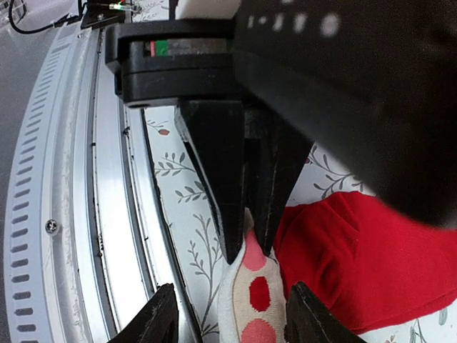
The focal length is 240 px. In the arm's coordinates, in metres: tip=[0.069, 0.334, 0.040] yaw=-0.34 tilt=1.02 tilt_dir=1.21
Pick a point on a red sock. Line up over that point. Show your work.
Red sock: at (380, 267)
Where the gripper would land: (232, 294)
Offset right in the image ~ 0.092 m
Offset up in the image ~ 0.007 m
Image right, in the arm's axes = (cos(yaw), sin(yaw)) = (cos(-0.34), sin(-0.34)) = (0.943, -0.333)
Image up, in the arm's axes = (-sin(yaw), cos(yaw)) = (0.333, 0.943)
Move = offset right * image right + offset up * image up = 0.092 * (0.943, -0.333) + 0.007 * (0.333, 0.943) = (0.089, -0.024) m
New position = tip + move = (0.069, 0.334) + (0.089, -0.024) = (0.158, 0.310) m
Length of the move = sqrt(0.089**2 + (-0.024)**2) = 0.092 m
Lined up before the move (within 0.02 m)? 0.092 >= 0.02, so no
